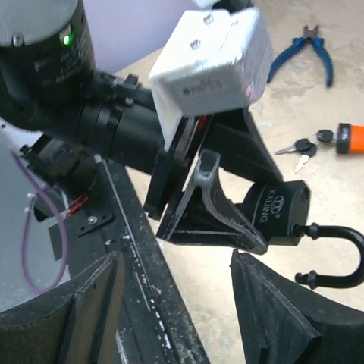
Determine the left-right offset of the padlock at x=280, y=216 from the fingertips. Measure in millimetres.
right by 77

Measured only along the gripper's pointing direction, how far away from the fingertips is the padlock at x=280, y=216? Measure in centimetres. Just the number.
7.3

